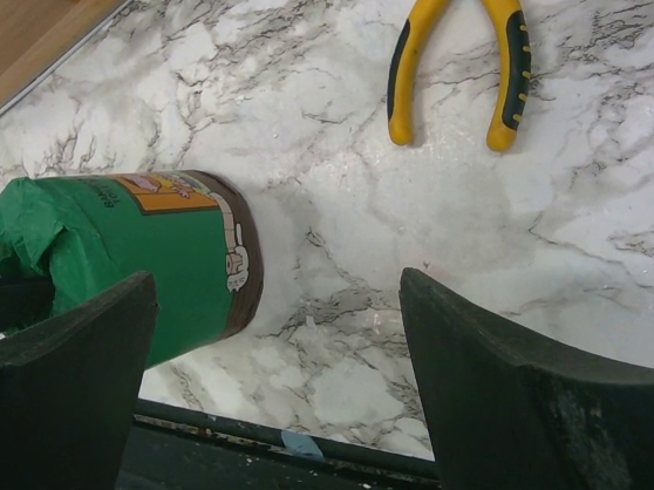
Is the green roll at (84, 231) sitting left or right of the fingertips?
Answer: left
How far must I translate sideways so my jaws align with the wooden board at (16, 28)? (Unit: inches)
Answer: 9.5 to the left
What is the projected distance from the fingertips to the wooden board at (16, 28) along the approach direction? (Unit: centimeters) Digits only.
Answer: 31.8
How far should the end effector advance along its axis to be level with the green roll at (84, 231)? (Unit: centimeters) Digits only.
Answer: 4.7
